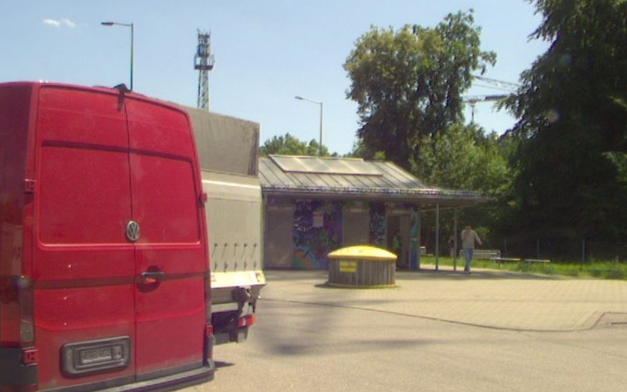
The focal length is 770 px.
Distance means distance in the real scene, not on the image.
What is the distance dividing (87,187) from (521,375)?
5639 millimetres

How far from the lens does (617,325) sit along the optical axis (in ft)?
45.8

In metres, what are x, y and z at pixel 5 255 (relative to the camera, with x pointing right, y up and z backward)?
(-1.95, -0.36, -4.77)

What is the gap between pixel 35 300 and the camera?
4744 millimetres

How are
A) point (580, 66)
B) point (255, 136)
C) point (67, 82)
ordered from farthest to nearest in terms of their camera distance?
point (580, 66), point (255, 136), point (67, 82)

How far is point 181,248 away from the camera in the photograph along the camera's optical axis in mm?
5871

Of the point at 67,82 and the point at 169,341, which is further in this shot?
the point at 169,341

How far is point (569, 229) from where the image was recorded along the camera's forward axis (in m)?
54.9

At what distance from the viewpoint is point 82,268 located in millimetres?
5037

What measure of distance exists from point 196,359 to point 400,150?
5992 cm

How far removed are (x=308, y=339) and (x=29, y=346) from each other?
739cm

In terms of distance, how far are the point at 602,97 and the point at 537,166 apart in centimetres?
692

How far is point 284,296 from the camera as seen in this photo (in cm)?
1934

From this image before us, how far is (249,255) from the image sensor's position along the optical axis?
9.33 metres

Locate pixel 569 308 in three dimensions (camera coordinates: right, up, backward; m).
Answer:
(5.39, -2.31, -16.68)

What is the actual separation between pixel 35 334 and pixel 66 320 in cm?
26

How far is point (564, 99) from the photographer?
5386 centimetres

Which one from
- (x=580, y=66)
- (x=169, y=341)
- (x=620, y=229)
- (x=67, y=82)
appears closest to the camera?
(x=67, y=82)

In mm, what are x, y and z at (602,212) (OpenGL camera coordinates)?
(17815, -1053, -49250)

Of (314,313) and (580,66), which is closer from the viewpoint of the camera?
(314,313)

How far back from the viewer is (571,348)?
10.9 m

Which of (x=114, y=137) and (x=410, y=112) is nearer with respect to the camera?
(x=114, y=137)

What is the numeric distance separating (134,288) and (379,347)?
20.1 feet
